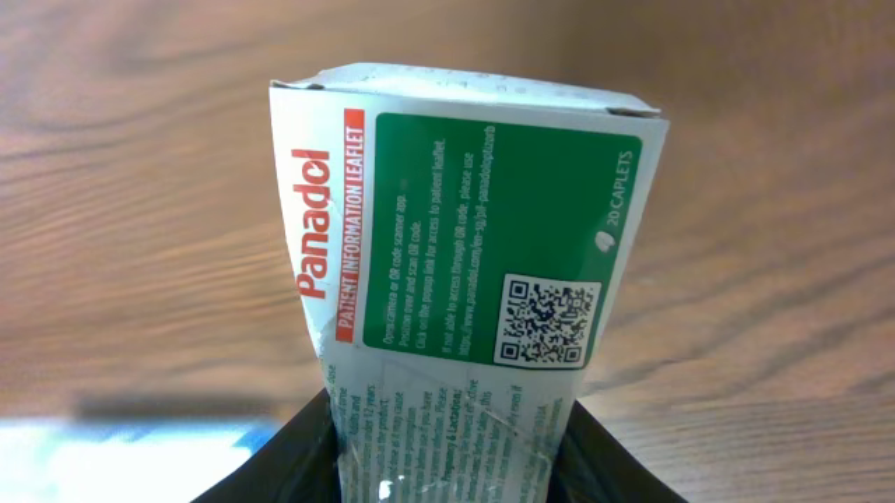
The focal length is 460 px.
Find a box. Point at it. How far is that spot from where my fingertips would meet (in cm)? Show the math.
Where the fingertips would meet: pixel (442, 416), depth ≈ 9.5 cm
Box: pixel (464, 176), depth ≈ 5.9 cm
Ahead = object depth - fingertip depth = 5.9 - 9.5 = -3.6 cm
Right of the fingertips ≈ 0.3 cm
Down from the fingertips ≈ -4.4 cm
Distance = √(ahead² + right² + down²) = √((-3.6)² + 0.3² + (-4.4)²) = 5.7 cm
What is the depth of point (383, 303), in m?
0.07
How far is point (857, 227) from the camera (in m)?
0.18
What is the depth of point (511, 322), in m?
0.06
